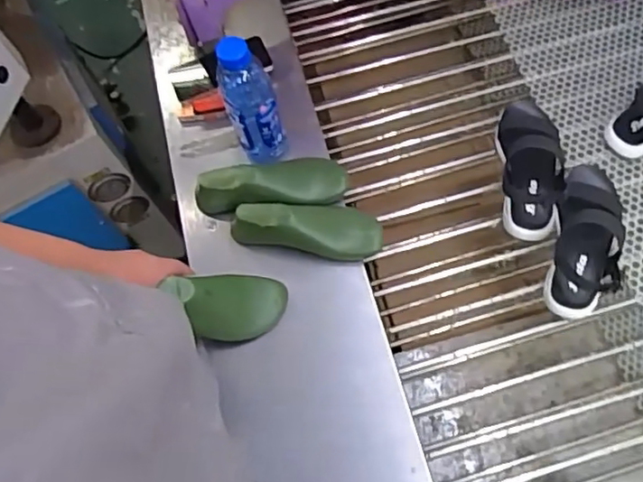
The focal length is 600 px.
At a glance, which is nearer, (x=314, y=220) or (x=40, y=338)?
(x=40, y=338)

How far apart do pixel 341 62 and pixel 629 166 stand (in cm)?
59.7

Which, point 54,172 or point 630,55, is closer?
point 630,55

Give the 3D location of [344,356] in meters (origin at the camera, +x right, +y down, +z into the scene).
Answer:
(0.031, 0.151, 0.784)

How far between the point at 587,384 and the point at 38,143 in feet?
3.482

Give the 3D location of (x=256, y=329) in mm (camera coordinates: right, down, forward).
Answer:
(-84, 116, 788)

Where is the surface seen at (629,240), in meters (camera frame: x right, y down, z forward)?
(0.444, -0.001, 0.824)

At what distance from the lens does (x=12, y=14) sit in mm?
1311

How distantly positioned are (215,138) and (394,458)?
542 mm

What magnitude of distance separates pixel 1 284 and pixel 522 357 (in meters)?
0.805

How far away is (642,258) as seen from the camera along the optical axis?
816 millimetres

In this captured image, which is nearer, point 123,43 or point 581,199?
point 581,199

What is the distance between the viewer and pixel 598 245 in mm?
790

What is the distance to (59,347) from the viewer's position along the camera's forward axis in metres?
0.387

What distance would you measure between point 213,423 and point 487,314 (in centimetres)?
60.2

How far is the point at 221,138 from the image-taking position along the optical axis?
0.945 meters

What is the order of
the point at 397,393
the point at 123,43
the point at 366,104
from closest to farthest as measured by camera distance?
the point at 397,393 < the point at 366,104 < the point at 123,43

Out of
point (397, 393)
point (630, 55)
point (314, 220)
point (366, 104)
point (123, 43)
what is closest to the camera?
point (397, 393)

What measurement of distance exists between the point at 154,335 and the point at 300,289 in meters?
0.376

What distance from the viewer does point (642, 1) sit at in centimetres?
96.8

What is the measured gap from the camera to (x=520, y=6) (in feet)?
3.326

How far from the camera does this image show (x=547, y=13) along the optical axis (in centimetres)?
100.0

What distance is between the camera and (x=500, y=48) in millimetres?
1109
